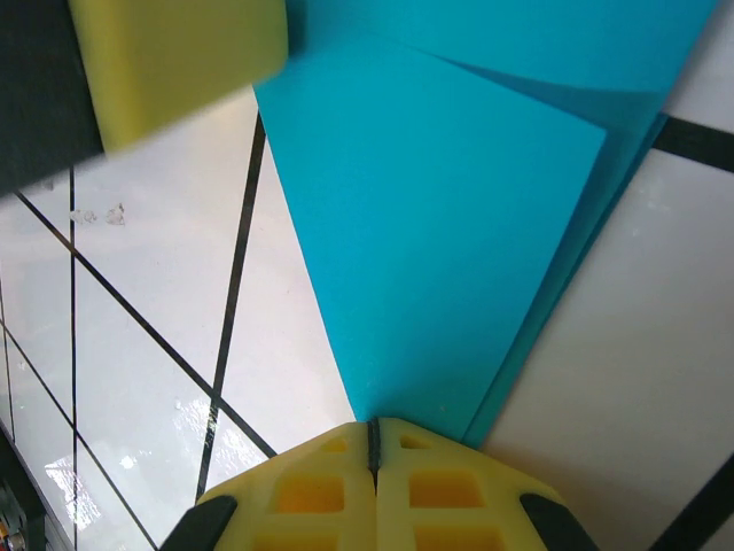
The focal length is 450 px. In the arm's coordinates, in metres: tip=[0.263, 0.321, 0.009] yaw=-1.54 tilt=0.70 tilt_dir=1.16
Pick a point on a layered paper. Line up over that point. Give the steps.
Layered paper: pixel (459, 230)
Spot straight below the gripper: (381, 443)
Error right in the picture ≈ 0.018 m
Error up in the picture ≈ 0.045 m
Picture right, in the arm's axes = (cos(yaw), sin(yaw)) = (cos(-1.54), sin(-1.54)) = (0.031, -1.000)
Picture up, in the arm's axes = (-sin(yaw), cos(yaw)) = (1.000, 0.031)
Move = error right · picture right + error up · picture up = 0.018 · (0.031, -1.000) + 0.045 · (1.000, 0.031) = (0.046, -0.017) m
New position = tip + move = (0.263, 0.321) + (0.046, -0.017) = (0.309, 0.304) m
Length of the move = √(0.046² + (-0.017)²) = 0.049 m
Already lined up (within 0.02 m)? 0.049 ≥ 0.02, so no
